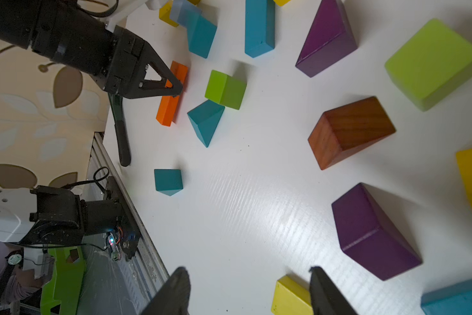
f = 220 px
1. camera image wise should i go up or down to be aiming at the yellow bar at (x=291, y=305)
Down.
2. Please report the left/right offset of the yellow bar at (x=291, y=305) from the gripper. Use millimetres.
36 mm right.
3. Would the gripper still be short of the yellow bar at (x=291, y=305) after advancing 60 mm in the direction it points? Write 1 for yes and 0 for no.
0
